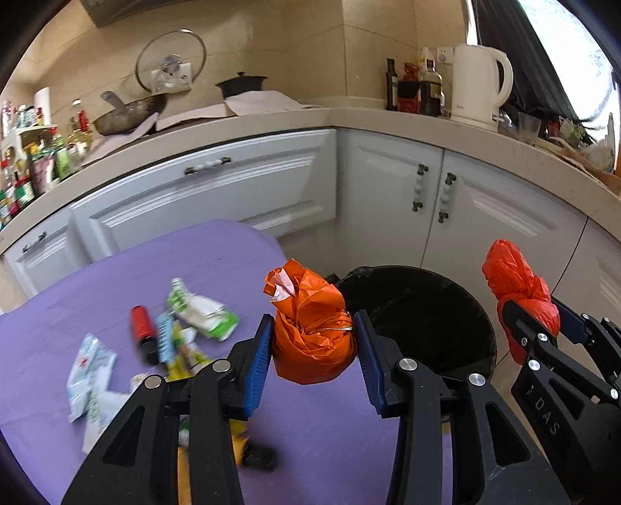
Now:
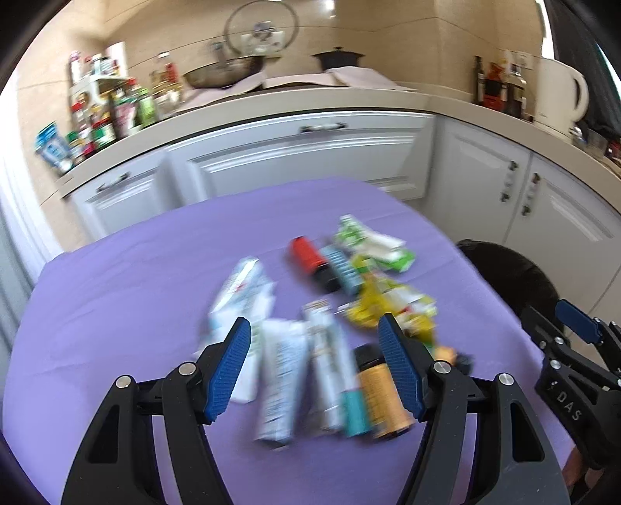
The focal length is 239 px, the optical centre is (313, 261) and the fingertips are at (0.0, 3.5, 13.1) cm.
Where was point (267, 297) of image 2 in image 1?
[110, 368]
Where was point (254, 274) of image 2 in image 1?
[97, 348]
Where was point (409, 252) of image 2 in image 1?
[231, 316]
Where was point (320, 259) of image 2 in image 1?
[148, 330]
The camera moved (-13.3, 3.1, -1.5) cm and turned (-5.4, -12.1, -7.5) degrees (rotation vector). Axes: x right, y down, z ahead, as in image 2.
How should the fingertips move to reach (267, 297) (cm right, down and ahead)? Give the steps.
Same point in image 1: (110, 368)
Lens distortion: too large to triangulate
Depth by eye ≈ 21.0 cm
Right of the camera = (x - centre x) · depth / focal length = (267 - 313) · 21.0 / 239 = -4.0 cm
Down from the camera = (y - centre y) · depth / focal length = (297 - 261) · 21.0 / 239 = 3.2 cm
From the fingertips = (right, down, depth) - fingertips = (-4.0, 3.2, 21.0) - (0.0, 3.5, 13.1) = (-4.0, -0.3, 7.9) cm
Between the fingers? no
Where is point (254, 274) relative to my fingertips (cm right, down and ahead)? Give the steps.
Same point in image 1: (97, 348)
Lens distortion: too large to triangulate
Depth by eye ≈ 21.1 cm
Right of the camera ≈ -5.4 cm
Down from the camera ≈ 1.2 cm
From the fingertips = (right, down, depth) - fingertips = (-5.4, 1.2, 21.1) - (0.0, 3.5, 13.1) = (-5.4, -2.3, 8.0) cm
Between the fingers? no
